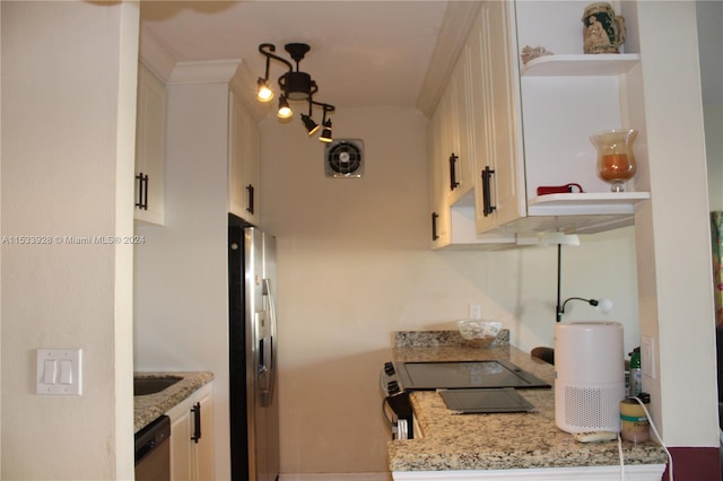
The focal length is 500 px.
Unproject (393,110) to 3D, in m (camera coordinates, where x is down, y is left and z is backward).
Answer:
(-0.92, -0.23, -3.49)

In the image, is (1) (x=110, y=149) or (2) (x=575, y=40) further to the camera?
(2) (x=575, y=40)

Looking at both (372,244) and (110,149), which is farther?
(372,244)

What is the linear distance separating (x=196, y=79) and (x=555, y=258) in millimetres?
2475

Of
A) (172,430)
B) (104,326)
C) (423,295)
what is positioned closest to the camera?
(104,326)

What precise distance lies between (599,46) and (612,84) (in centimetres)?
14

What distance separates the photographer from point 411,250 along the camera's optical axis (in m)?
3.42

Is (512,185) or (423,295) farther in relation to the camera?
(423,295)

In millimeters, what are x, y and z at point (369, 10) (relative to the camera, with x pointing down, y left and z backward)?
(-1017, -37, -2193)

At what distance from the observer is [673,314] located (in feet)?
4.42

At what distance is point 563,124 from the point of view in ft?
4.99

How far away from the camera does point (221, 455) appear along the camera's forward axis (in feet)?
8.44

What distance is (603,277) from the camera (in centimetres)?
326

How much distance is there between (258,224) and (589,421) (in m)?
2.43

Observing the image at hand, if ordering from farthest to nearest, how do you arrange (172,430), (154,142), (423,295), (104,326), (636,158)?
(423,295) > (154,142) > (172,430) > (636,158) > (104,326)

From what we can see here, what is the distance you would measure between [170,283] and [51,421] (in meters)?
1.51

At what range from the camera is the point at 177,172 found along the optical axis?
2.65 m

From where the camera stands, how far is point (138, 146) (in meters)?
2.34

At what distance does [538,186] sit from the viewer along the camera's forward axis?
4.91 feet

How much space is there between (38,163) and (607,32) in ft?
5.17

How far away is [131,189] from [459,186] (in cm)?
160

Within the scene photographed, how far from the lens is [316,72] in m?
2.87

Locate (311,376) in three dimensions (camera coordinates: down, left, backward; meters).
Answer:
(0.92, 0.34, -3.34)
